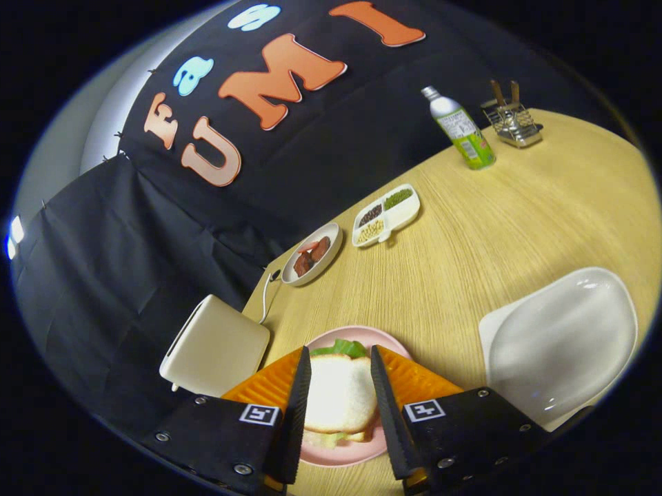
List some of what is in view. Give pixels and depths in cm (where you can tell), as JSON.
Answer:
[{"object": "cream toaster", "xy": [214, 348], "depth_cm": 30.1}, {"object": "green bottle", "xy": [463, 131], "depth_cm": 26.4}, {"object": "wooden table", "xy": [497, 227], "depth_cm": 21.7}, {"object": "pink plate", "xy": [345, 455]}, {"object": "wire rack", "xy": [511, 122]}]

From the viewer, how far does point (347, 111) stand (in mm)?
547

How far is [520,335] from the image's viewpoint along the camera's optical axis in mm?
109

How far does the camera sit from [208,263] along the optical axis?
1.051m

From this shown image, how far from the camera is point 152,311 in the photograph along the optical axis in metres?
0.732

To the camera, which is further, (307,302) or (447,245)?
(307,302)

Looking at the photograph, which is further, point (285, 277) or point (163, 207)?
point (163, 207)

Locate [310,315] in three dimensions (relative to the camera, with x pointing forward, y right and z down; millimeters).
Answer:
(382, -37, 136)

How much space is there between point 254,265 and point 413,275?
1037 mm

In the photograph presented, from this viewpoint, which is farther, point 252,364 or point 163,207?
point 163,207

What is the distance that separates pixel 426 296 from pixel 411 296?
2.2 centimetres

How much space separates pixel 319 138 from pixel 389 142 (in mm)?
218

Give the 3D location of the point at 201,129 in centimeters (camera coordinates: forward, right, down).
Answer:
(67.0, -51.7, -54.5)

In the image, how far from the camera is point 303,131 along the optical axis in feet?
2.059

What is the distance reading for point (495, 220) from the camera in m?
0.226

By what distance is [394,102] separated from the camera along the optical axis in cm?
49.6

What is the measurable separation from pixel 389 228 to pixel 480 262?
189mm

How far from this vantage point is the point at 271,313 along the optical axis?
512 millimetres
